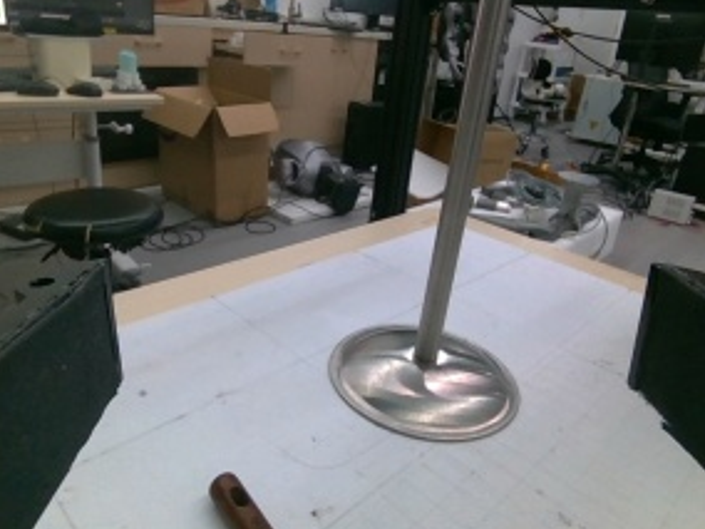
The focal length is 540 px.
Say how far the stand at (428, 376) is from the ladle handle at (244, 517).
Around 19 centimeters, point to point.

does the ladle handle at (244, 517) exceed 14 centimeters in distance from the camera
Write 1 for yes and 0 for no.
1

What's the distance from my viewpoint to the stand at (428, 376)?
It's roughly 43 centimeters from the lens.

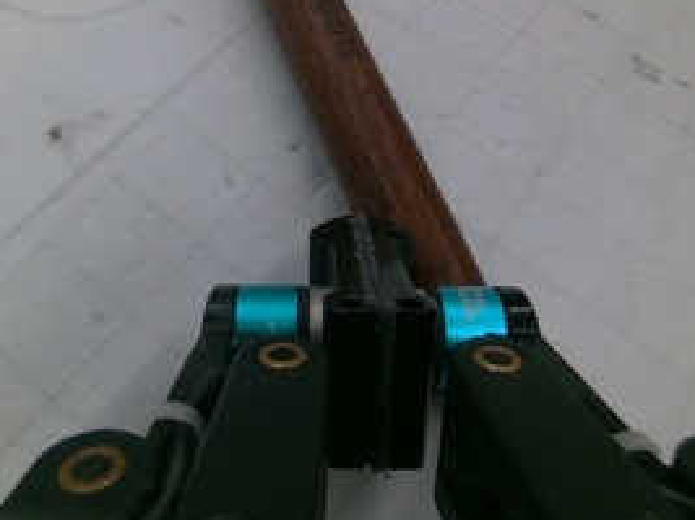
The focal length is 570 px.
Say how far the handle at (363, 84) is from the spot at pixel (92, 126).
Around 6 centimeters, point to point.

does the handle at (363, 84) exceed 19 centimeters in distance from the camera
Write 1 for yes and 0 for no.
0

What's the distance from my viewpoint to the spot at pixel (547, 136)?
It's roughly 14 centimeters from the lens.

